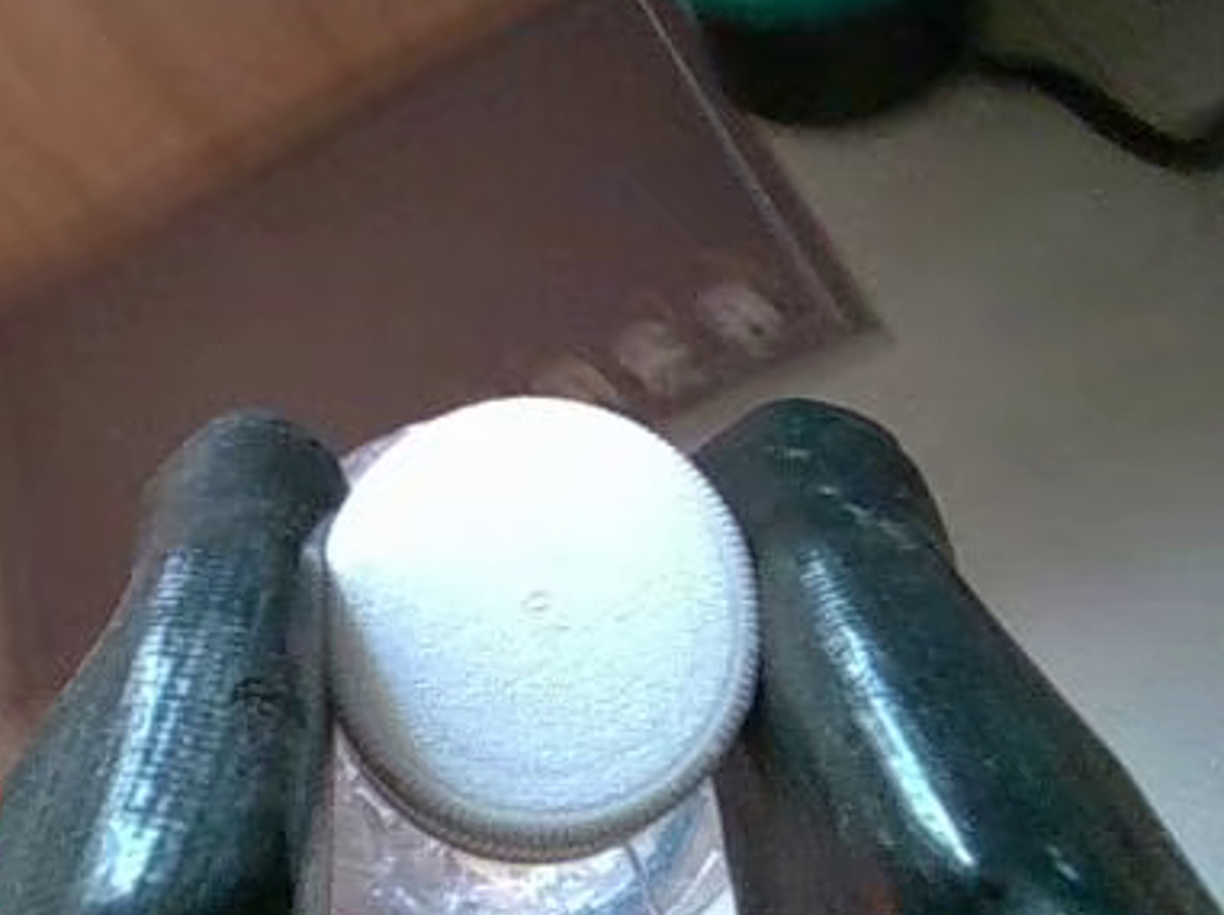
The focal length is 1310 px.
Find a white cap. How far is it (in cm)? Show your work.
Pixel: (538, 573)
Edge pixels: (534, 398), (550, 857)
Span in pixels = sqrt((550 - 534)^2 + (857 - 398)^2) = 459 px
True span ≈ 3.1 cm
Distance from the camera = focal length * true span / span in pixels = 1310 * 3.1 / 459 = 8.8 cm
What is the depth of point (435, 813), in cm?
7.8
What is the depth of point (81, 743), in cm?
6.3
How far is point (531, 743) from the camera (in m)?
0.076
